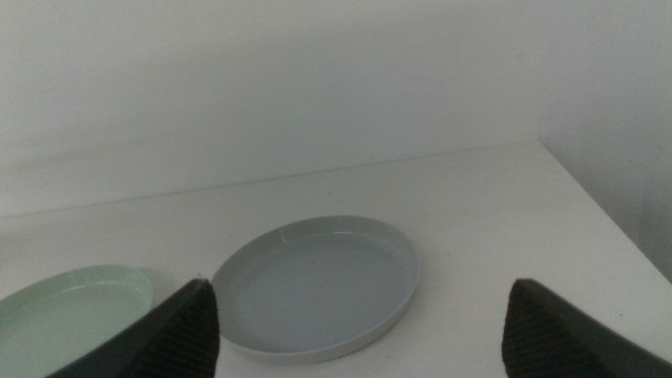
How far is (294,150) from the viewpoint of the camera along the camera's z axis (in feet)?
2.111

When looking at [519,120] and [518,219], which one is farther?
[519,120]

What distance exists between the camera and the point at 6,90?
0.619m

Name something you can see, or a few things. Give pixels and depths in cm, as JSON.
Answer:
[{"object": "grey bowl", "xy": [314, 284], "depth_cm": 42.4}, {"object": "green bowl", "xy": [68, 314], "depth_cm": 43.5}]

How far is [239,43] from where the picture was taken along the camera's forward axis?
0.580 meters

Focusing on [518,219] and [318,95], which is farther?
[318,95]

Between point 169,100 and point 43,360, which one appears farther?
point 169,100

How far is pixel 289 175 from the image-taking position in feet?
2.167

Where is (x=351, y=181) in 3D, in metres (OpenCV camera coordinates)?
(0.019, -0.009, 0.609)

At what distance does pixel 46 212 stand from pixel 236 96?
331mm

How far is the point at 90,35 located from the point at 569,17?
571 mm

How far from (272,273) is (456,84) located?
0.332m

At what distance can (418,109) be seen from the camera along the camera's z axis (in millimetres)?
612

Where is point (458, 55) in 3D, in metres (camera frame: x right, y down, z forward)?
(0.148, -0.161, 0.579)

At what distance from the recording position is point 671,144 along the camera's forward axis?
22.75 inches

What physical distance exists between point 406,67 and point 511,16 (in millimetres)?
132

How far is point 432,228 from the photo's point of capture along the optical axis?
483 mm

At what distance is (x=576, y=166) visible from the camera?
64.0 centimetres
